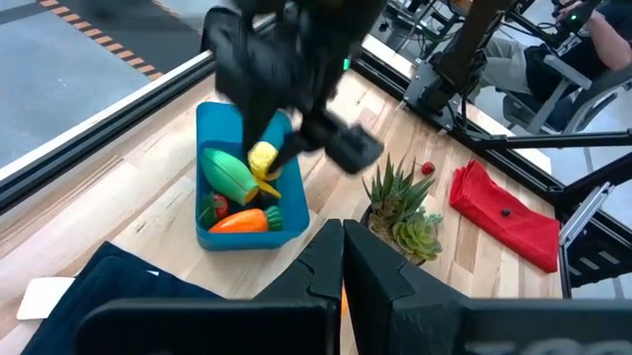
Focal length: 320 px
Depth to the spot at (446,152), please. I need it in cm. Around 67.2 centimeters.
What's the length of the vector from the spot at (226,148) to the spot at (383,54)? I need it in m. Around 0.506 meters.
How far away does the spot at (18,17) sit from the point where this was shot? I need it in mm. Around 1496 millimeters.
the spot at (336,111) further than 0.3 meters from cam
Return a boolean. True
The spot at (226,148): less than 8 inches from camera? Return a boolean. False
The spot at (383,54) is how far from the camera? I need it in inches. Around 30.8 inches.
